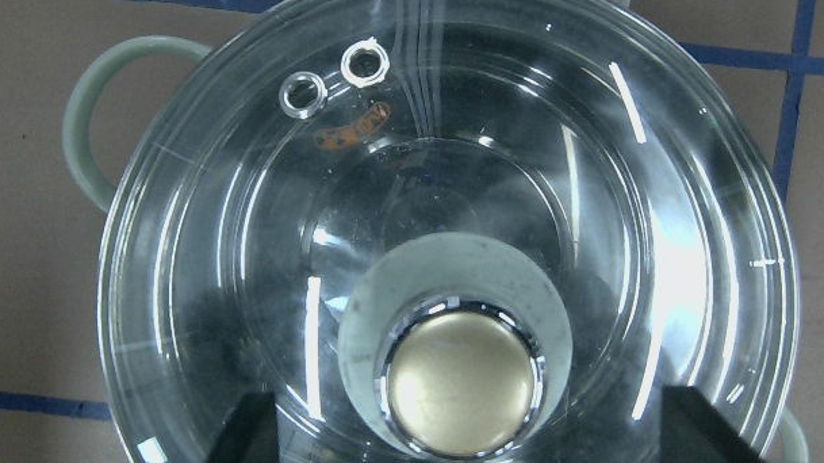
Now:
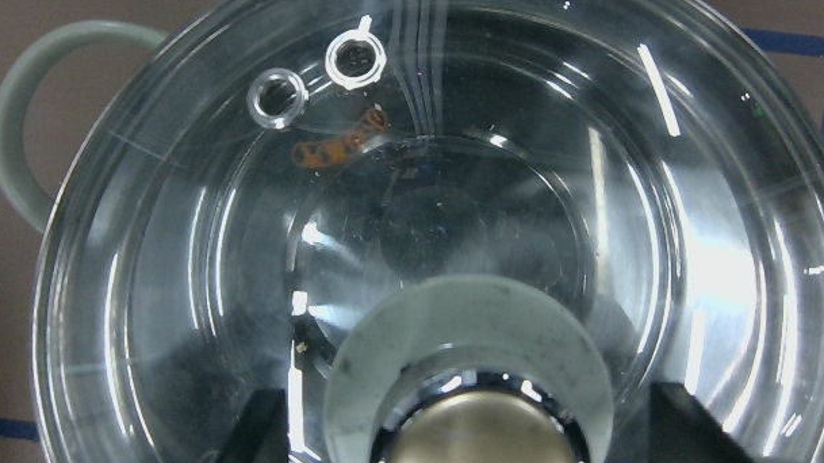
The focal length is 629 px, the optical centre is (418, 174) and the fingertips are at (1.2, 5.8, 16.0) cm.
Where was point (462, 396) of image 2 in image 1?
[447, 316]
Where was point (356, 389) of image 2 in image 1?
[364, 324]
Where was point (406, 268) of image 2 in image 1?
[406, 239]
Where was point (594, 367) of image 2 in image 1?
[555, 307]
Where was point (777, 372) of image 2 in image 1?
[722, 347]
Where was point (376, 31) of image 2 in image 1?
[382, 42]
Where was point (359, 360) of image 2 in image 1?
[366, 301]
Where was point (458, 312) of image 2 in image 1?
[445, 260]
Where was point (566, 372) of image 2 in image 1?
[532, 311]
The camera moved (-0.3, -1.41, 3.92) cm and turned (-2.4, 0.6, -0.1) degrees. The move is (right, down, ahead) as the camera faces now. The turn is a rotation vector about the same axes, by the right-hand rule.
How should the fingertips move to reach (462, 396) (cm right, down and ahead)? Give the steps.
In image 1: (447, 316)
Lens distortion: small
Corrected for the turn = (447, 316) rotated by (2.4, -0.6, 0.1) degrees = (440, 289)
Parallax in y = 289 - 396 = -107 px
Pixels from centre = 289 - 174 = 115 px
Depth = (focal length · move down - pixels from centre · move ahead) / parallax = (629 · (-1.41) - 115 · 3.92) / (-107) = (-886.89 - 450.8) / (-107) = -1337.69 / (-107) = 12.5 cm
Right of the camera = (x - centre x) · depth / focal length = (462 - 418) · 12.5 / 629 = 0.9 cm
Down from the camera = (y - centre y) · depth / focal length = (396 - 174) · 12.5 / 629 = 4.4 cm
From the fingertips = (right, down, depth) - fingertips = (0.9, 4.4, 12.5) - (1.2, 5.8, 16.0) = (-0.3, -1.4, -3.5) cm
Between the fingers? maybe
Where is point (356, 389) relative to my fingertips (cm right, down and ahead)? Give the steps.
In image 1: (364, 324)
Lens distortion: small
Corrected for the turn = (364, 324) rotated by (2.4, -0.6, 0.1) degrees = (358, 296)
Parallax in y = 296 - 389 = -93 px
Pixels from centre = 296 - 174 = 122 px
Depth = (focal length · move down - pixels from centre · move ahead) / parallax = (629 · (-1.41) - 122 · 3.92) / (-93) = (-886.89 - 478.24) / (-93) = -1365.13 / (-93) = 14.7 cm
Right of the camera = (x - centre x) · depth / focal length = (356 - 418) · 14.7 / 629 = -1.4 cm
Down from the camera = (y - centre y) · depth / focal length = (389 - 174) · 14.7 / 629 = 5.0 cm
From the fingertips = (right, down, depth) - fingertips = (-1.4, 5.0, 14.7) - (1.2, 5.8, 16.0) = (-2.6, -0.8, -1.3) cm
Between the fingers? maybe
